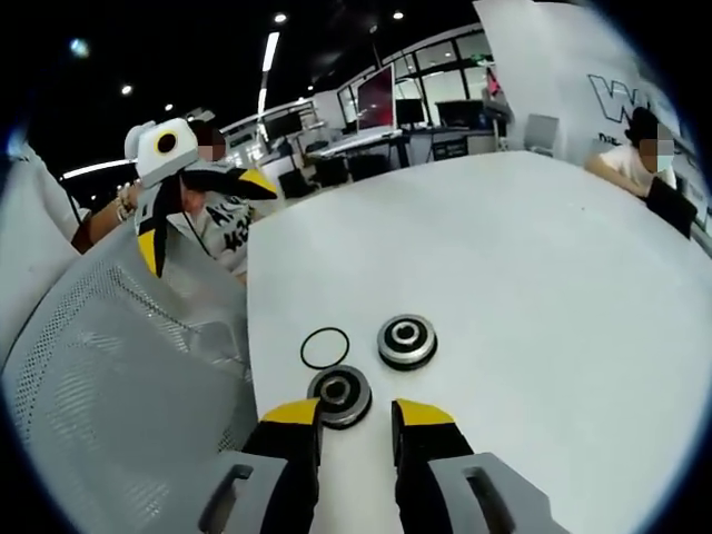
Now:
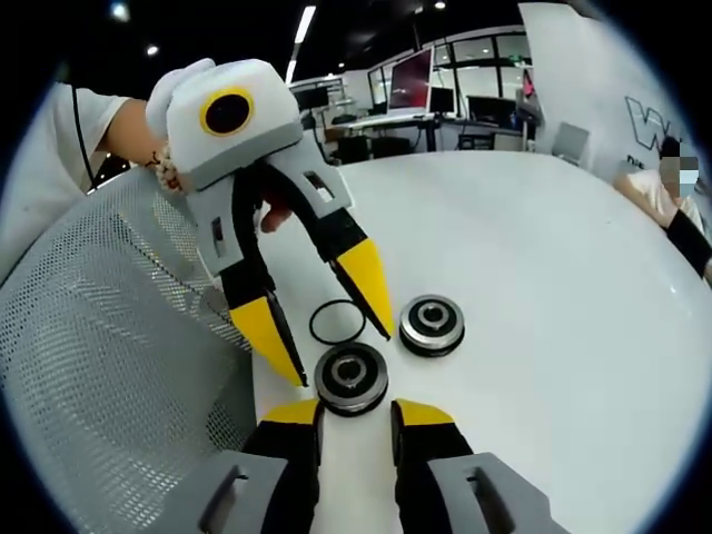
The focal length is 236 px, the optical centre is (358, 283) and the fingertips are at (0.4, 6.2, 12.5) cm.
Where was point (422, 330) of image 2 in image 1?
[397, 348]
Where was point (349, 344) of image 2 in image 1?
[335, 367]
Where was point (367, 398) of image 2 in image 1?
[354, 412]
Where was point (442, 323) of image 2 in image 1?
[414, 339]
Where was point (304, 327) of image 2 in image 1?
[296, 355]
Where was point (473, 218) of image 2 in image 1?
[443, 232]
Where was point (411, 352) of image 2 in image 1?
[390, 367]
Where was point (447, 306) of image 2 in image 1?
[418, 323]
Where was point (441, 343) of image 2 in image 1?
[416, 357]
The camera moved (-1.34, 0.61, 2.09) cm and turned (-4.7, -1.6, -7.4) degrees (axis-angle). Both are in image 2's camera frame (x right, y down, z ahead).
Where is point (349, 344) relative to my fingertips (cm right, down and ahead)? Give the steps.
Same point in image 1: (335, 367)
Lens distortion: too large to triangulate
Depth by eye ≈ 13.9 cm
Right of the camera = (x − centre x) × depth / focal length = (349 − 358) × 13.9 / 236 = -0.5 cm
Down from the camera = (y − centre y) × depth / focal length = (344 − 283) × 13.9 / 236 = 3.6 cm
Offset = (right, down, depth) − fingertips = (-0.5, 3.6, 13.9) − (0.4, 6.2, 12.5) = (-0.9, -2.6, 1.4) cm
Between the fingers? no
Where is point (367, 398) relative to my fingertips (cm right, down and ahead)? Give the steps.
Same point in image 1: (354, 412)
Lens distortion: too large to triangulate
Depth by eye ≈ 11.3 cm
Right of the camera ≈ 0.5 cm
Down from the camera ≈ 6.0 cm
Offset = (right, down, depth) − fingertips = (0.5, 6.0, 11.3) − (0.4, 6.2, 12.5) = (0.1, -0.2, -1.2) cm
Between the fingers? yes
